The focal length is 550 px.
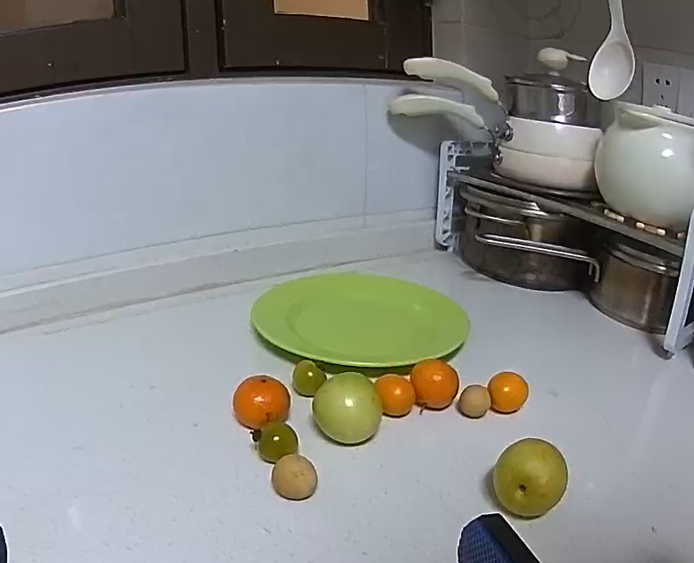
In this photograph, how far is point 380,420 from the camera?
0.41 meters

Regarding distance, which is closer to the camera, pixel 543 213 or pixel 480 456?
pixel 480 456

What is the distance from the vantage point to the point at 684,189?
510 millimetres

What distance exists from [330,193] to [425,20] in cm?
35.0

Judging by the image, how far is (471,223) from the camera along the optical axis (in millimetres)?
749

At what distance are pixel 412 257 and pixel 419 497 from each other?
1.621ft

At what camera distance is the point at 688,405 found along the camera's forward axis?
0.46 m

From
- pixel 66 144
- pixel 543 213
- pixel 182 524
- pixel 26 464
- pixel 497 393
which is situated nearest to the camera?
pixel 182 524

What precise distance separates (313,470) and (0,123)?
1.518 feet

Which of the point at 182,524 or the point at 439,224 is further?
the point at 439,224

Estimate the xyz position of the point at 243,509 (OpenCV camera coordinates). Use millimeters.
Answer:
(-60, 139, 309)

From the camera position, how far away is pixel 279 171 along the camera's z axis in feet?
2.21

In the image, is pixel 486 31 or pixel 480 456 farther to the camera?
pixel 486 31

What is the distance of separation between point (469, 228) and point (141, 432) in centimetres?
53.4

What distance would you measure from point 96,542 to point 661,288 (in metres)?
0.63

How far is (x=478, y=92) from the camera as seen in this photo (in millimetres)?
698

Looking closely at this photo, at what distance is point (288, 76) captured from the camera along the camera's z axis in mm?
714

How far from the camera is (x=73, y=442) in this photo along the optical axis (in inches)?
13.91

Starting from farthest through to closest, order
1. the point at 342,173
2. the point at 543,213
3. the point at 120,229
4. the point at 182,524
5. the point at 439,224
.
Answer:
the point at 439,224 > the point at 342,173 > the point at 543,213 > the point at 120,229 > the point at 182,524

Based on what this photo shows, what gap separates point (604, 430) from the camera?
1.356ft

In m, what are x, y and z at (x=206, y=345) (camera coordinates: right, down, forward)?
(-0.134, 0.061, 0.512)

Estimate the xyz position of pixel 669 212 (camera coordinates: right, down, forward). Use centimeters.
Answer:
(35.8, -8.6, 52.7)

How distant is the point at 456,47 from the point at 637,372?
541mm
